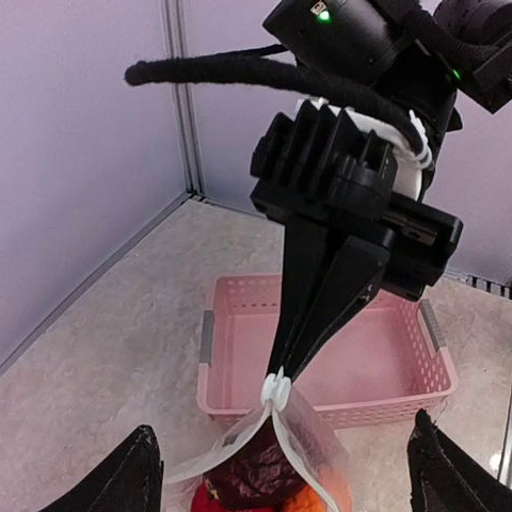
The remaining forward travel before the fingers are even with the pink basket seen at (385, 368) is 31.4 centimeters.
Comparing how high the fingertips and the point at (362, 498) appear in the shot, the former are higher.
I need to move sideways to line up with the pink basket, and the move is 14.9 centimeters to the right.
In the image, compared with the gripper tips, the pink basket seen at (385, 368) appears higher.
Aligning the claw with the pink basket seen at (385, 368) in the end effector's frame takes 14.9 centimeters to the right and 27.0 centimeters down.
